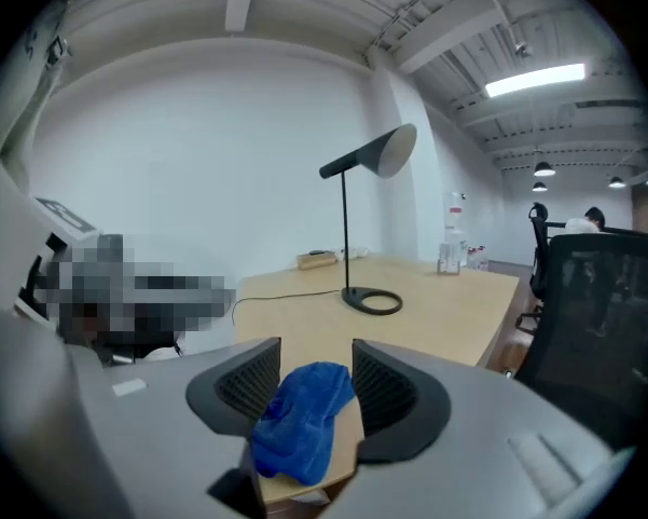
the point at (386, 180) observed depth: 138 centimetres
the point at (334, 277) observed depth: 80 centimetres
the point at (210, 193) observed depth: 85 centimetres
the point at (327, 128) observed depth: 110 centimetres
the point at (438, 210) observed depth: 136 centimetres
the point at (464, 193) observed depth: 215 centimetres
